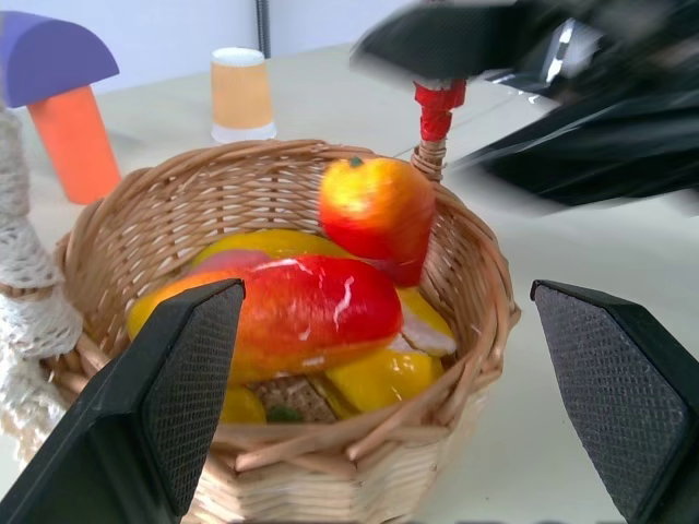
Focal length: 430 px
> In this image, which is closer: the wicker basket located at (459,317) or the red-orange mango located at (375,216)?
the red-orange mango
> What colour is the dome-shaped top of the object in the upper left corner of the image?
Purple-blue
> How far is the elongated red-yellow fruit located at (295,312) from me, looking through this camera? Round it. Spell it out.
seven inches
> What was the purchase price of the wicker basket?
The price of the basket cannot be determined from the photo.
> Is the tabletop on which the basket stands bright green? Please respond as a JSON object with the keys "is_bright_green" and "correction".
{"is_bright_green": false, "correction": "The tabletop is a pale off-white or light grey, not bright green."}
